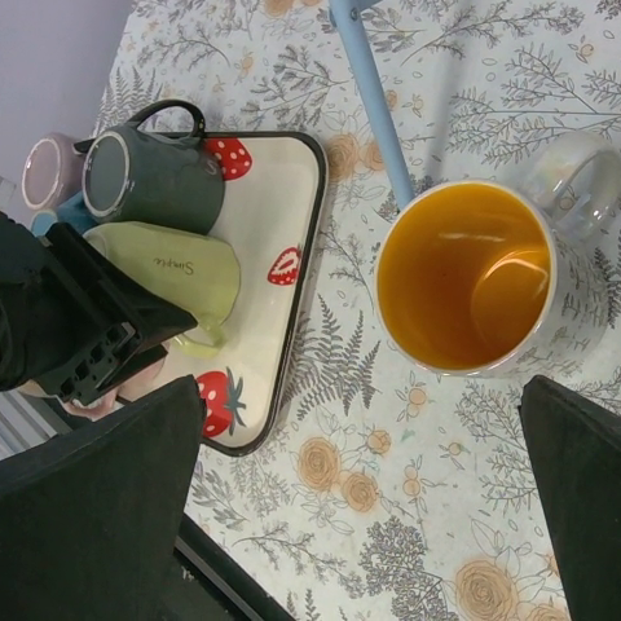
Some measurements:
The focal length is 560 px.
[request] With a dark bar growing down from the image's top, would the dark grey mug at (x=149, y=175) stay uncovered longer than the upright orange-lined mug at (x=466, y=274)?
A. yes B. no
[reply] B.
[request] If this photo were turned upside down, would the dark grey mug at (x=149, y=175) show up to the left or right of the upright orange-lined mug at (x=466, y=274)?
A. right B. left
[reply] A.
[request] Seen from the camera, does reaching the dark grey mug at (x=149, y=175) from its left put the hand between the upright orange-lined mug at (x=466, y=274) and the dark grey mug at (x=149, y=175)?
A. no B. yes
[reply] A.
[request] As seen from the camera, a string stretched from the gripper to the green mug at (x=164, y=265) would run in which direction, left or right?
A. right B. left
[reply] B.
